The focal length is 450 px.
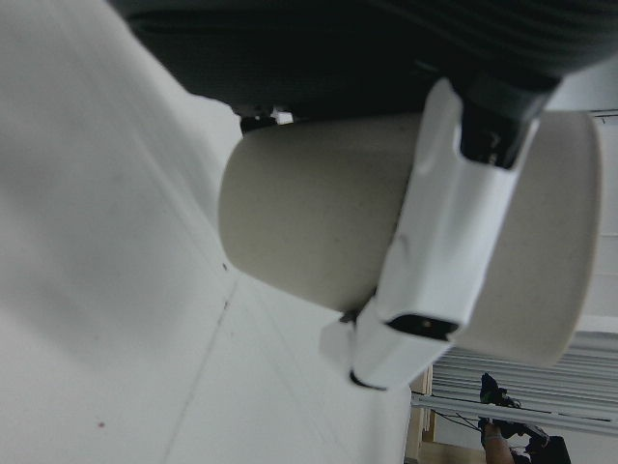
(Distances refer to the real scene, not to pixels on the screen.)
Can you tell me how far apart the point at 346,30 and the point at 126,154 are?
195 mm

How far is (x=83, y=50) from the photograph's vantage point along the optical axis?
0.694ft

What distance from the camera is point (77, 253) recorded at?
0.691 ft

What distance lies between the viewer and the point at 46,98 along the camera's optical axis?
0.635 feet

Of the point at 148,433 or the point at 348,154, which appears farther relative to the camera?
the point at 148,433

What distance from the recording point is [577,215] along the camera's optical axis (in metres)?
0.09

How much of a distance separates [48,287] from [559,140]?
20.1cm

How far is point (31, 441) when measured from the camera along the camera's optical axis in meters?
0.19

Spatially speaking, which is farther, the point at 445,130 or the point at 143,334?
the point at 143,334

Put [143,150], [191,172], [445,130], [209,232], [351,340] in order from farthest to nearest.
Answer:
[209,232] → [191,172] → [143,150] → [351,340] → [445,130]

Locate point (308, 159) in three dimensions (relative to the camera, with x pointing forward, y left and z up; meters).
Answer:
(0.112, 0.001, 0.018)

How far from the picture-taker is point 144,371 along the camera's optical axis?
255mm

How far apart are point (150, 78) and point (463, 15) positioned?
0.23 m

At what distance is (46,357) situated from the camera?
196 millimetres

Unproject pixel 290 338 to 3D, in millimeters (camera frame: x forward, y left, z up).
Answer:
(457, 21, -111)

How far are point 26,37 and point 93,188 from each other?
0.07 meters

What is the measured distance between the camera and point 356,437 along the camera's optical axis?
73.2cm

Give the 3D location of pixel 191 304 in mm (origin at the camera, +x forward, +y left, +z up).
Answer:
(296, 79, -49)

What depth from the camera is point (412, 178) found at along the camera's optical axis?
8.4 centimetres

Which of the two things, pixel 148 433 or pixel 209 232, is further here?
pixel 209 232

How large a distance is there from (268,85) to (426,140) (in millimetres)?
34

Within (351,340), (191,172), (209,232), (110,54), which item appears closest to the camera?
(351,340)

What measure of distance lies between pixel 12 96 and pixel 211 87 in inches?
5.22
